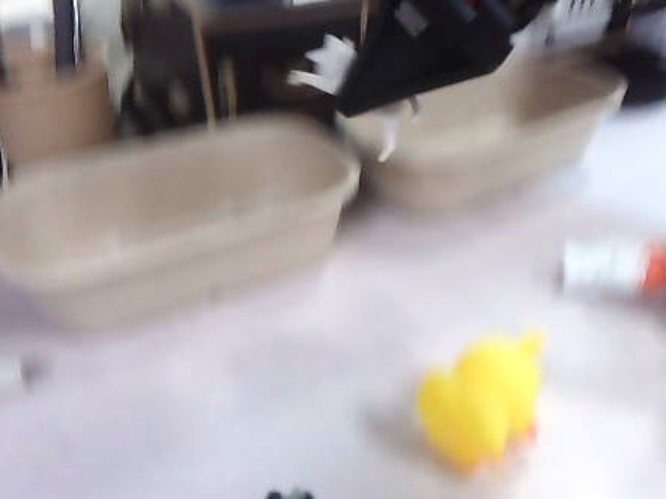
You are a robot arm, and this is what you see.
the yellow duck-like doll @ column 475, row 406 real width: 44 millimeters
